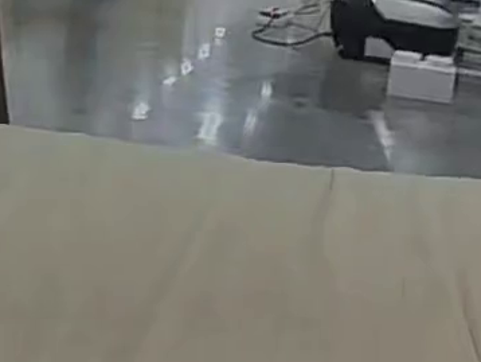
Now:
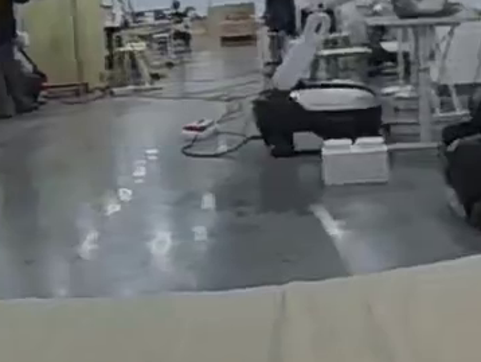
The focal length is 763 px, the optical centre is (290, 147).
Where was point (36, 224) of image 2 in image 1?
[94, 77]
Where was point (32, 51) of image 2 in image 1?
out of view
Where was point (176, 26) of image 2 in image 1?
out of view
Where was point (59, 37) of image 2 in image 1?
out of view
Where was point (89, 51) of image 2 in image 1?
out of view
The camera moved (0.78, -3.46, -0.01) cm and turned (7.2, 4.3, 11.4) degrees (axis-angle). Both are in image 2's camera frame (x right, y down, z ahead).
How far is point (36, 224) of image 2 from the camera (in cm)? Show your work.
Same point in image 1: (94, 77)
Lens distortion: too large to triangulate
Depth: about 341.6 cm
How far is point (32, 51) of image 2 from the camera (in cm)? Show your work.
Same point in image 1: out of view, so can't triangulate
Depth: about 723.9 cm
